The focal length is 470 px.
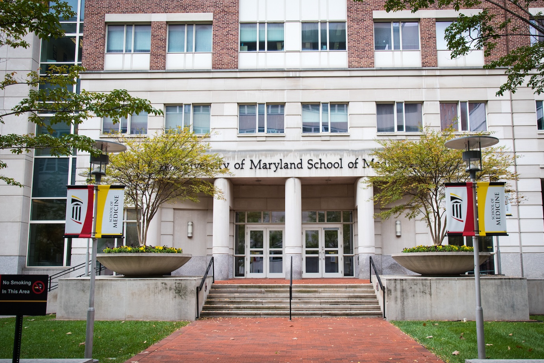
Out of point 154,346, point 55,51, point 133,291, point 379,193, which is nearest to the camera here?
point 154,346

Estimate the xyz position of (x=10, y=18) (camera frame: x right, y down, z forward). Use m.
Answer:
(-4.48, -2.79, 8.25)

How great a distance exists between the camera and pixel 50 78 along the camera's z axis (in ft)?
32.7

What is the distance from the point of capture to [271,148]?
21.4 metres

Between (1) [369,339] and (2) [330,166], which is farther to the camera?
(2) [330,166]

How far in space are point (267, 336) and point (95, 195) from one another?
539 centimetres

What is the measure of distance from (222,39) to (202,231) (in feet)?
29.9

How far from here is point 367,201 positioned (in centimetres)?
2059

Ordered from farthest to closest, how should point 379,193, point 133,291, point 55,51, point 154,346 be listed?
1. point 55,51
2. point 379,193
3. point 133,291
4. point 154,346

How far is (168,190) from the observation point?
20.3m

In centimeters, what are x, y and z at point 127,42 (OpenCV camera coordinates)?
(-690, -663, 2283)

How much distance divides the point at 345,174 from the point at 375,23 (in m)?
7.67

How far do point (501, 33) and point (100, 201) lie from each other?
20.6m

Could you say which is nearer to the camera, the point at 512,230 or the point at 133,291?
the point at 133,291

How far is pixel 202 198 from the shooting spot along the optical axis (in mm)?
22402

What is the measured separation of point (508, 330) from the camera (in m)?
11.6

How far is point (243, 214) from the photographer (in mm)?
23244

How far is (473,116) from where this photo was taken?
2165 cm

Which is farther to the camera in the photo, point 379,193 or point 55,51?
point 55,51

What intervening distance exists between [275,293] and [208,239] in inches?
279

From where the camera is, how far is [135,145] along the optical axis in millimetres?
17017

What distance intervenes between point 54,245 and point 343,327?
16.3m

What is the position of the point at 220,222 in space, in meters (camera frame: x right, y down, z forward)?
(-2.28, 1.80, 20.70)
